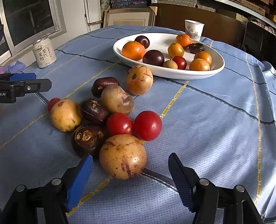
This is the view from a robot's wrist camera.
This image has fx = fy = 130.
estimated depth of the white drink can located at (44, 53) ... 30 cm
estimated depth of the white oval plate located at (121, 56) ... 23 cm
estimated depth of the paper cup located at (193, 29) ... 38 cm
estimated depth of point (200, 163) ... 13 cm
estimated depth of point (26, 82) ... 13 cm
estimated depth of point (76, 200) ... 6 cm
